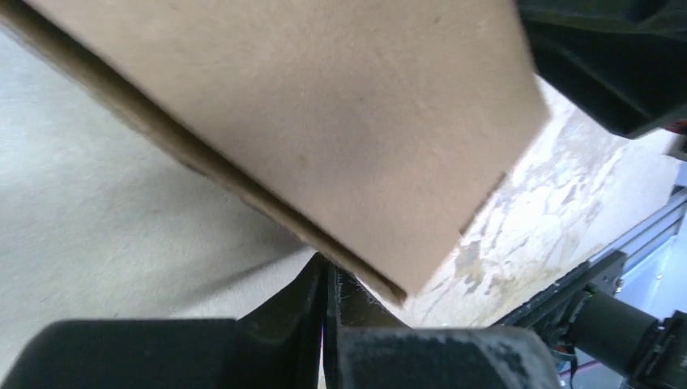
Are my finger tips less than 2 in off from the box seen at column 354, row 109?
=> no
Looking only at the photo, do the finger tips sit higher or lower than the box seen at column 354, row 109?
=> lower
